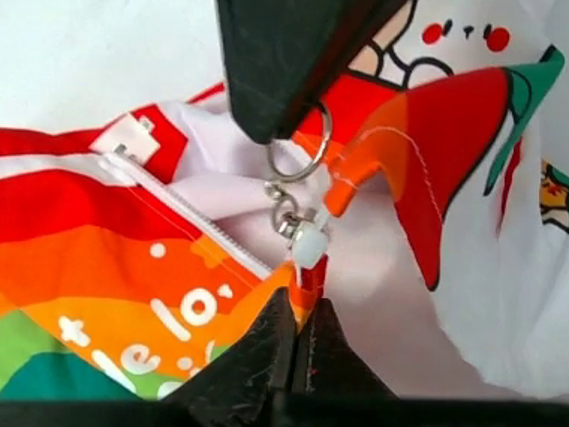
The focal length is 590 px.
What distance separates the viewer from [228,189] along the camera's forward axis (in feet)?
1.086

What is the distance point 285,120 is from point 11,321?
0.250m

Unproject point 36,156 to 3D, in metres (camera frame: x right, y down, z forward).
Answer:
(-0.133, -0.030, 0.328)

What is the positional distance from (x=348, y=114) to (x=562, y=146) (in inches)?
4.86

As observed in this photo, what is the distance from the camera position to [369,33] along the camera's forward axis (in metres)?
0.138

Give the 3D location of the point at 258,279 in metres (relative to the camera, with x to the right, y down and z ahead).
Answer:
(-0.013, 0.035, 0.311)

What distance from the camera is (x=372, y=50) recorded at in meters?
0.281

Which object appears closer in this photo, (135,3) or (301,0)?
(301,0)

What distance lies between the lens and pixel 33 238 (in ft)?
1.058

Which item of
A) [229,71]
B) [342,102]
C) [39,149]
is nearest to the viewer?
[229,71]

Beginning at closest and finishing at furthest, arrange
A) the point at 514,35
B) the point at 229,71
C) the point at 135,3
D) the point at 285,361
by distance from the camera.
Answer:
the point at 285,361 < the point at 229,71 < the point at 514,35 < the point at 135,3

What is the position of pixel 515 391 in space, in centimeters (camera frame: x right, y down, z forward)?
(11.1, 8.6, 27.1)

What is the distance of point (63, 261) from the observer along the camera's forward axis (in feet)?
1.019

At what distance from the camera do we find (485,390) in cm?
27.8

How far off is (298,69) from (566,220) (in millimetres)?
201

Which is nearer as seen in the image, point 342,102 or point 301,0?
point 301,0

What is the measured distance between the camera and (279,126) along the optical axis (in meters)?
0.144

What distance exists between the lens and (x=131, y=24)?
0.446 m

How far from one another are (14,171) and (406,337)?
0.225 meters

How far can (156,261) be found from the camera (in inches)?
12.44

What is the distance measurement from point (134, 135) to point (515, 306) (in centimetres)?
23.7

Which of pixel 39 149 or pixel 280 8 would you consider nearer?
pixel 280 8

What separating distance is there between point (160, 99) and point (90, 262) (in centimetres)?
14.9
